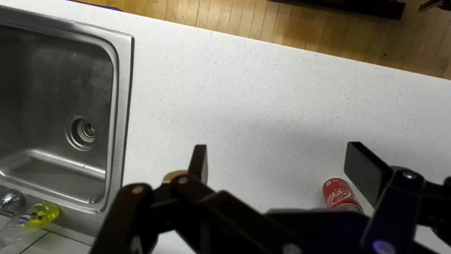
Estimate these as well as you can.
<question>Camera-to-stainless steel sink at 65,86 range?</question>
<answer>approx. 76.1 centimeters</answer>
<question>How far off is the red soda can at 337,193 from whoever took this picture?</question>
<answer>approx. 49.4 centimeters</answer>
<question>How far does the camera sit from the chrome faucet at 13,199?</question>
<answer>approx. 71.5 centimeters</answer>
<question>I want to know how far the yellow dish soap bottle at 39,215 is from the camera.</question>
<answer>approx. 67.0 centimeters</answer>
